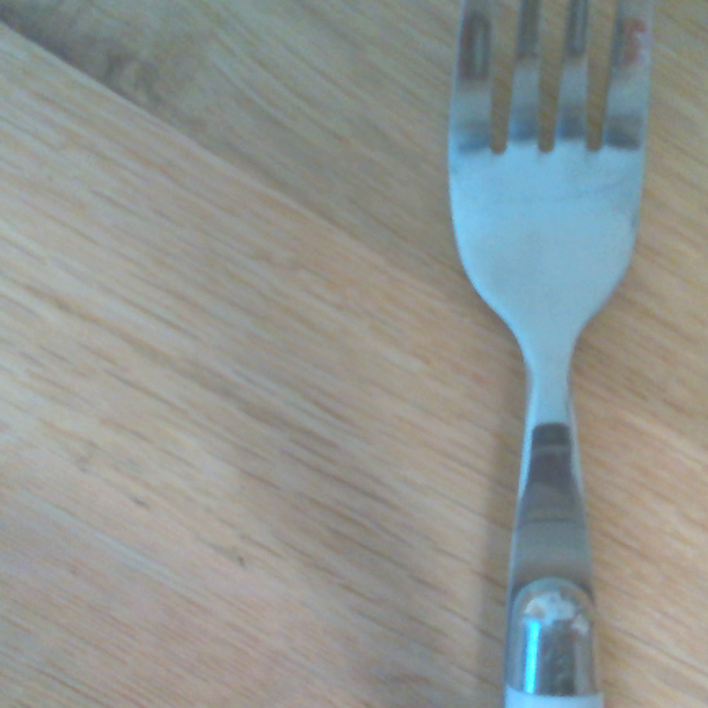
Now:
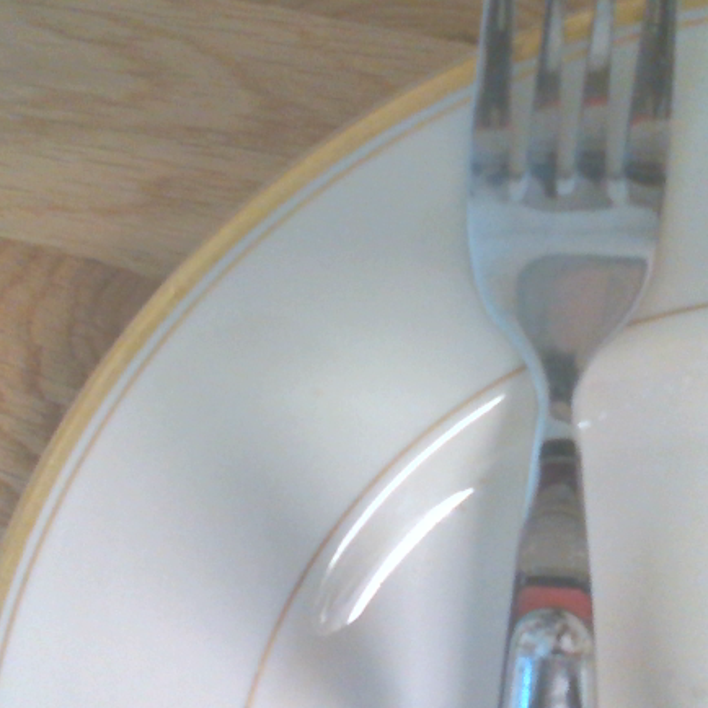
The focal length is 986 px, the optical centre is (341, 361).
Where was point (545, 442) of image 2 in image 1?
moved
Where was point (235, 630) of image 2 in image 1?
out of view
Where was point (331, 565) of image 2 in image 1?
out of view
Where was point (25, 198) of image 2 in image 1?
out of view
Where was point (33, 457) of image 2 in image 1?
out of view
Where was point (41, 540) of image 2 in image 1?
out of view
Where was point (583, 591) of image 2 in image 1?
moved
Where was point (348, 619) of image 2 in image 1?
out of view
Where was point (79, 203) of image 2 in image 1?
out of view
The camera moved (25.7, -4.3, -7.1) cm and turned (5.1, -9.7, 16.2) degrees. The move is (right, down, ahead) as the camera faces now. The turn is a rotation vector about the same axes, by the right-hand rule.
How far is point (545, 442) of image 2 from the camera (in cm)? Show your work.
Match in image 1: it moved, so can't triangulate
Depth by eye ≈ 13.9 cm
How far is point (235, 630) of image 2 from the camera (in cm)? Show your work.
Match in image 1: out of view, so can't triangulate
Depth by eye ≈ 15.1 cm
